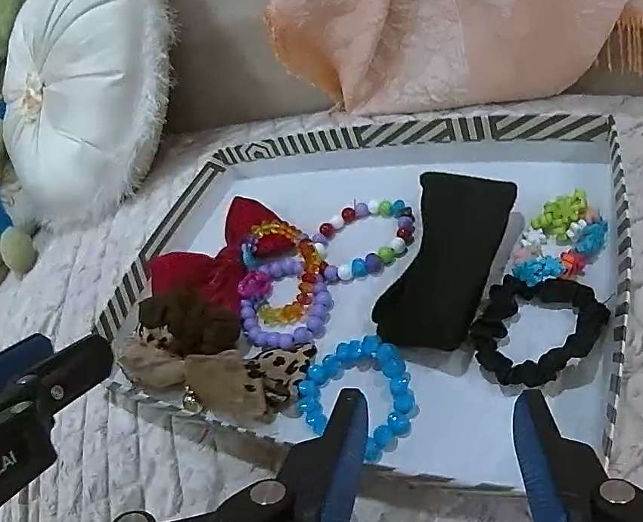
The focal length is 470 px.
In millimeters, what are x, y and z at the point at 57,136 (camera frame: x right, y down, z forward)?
(-332, -151, 495)

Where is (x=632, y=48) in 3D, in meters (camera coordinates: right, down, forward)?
(0.217, -0.164, 0.262)

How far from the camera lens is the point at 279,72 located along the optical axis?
517 mm

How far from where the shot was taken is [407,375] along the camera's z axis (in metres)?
0.22

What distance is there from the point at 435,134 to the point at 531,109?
10.1 cm

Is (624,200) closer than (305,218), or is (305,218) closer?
(624,200)

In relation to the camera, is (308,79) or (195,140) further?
(195,140)

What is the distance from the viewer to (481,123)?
0.937 feet

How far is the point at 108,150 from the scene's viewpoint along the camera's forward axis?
1.599 feet

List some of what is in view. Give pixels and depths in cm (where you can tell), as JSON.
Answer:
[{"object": "striped-rim tray", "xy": [616, 233]}, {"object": "leopard-print bow", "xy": [248, 377], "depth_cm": 22.9}, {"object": "round white cushion", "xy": [85, 82], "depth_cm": 45.7}, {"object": "black pouch", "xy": [452, 264], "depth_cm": 21.7}, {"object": "red bow", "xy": [203, 271], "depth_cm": 31.1}, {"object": "multicoloured bead bracelet", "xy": [369, 241]}]

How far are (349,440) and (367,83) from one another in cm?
37.8

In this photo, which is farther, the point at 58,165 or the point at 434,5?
the point at 58,165

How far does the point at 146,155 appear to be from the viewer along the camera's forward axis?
505 millimetres

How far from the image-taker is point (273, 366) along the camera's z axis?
0.25 m

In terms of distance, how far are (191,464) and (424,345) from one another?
151mm

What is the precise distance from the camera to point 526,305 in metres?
0.22

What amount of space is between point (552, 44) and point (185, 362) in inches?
13.05

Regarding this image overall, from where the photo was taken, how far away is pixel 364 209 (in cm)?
31.3
